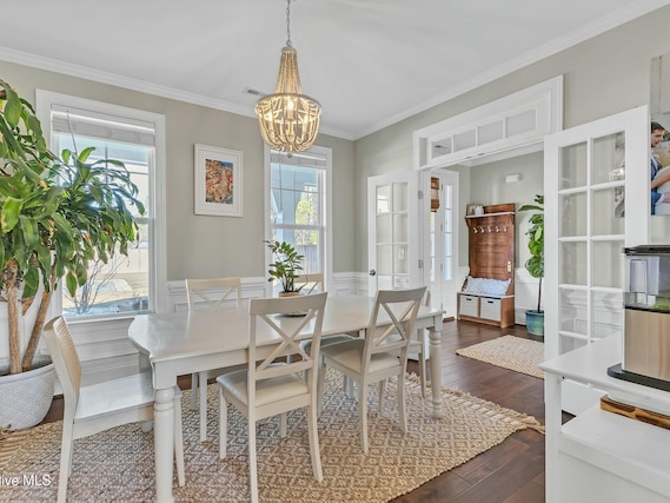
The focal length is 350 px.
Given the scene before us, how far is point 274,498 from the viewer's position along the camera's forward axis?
66.2 inches

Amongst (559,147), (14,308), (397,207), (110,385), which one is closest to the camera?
(110,385)

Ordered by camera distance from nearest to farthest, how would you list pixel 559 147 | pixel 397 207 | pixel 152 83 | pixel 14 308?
pixel 14 308, pixel 559 147, pixel 152 83, pixel 397 207

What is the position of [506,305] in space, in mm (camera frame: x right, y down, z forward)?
(2555, 808, 5368)

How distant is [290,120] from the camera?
2.19 m

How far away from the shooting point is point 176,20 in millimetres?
2341

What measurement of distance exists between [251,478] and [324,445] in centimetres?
59

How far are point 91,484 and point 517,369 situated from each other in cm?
347

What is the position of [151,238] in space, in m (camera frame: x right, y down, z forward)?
(-1.77, -0.12, 3.33)

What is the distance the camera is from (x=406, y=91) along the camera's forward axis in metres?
3.52

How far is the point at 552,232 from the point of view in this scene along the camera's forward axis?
2700 millimetres

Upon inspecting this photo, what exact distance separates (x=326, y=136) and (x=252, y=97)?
120 centimetres

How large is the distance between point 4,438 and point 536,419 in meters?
3.50

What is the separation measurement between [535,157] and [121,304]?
228 inches

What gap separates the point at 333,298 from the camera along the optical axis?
3.08 metres

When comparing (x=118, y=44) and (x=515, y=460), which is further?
(x=118, y=44)

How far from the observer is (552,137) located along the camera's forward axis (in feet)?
8.83

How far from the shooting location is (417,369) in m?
3.55

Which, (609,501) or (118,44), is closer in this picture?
(609,501)

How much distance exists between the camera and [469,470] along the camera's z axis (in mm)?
1941

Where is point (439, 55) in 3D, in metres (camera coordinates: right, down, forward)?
(0.85, -1.59, 2.90)

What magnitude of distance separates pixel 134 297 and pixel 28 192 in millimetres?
1494

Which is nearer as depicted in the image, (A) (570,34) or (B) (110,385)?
(B) (110,385)
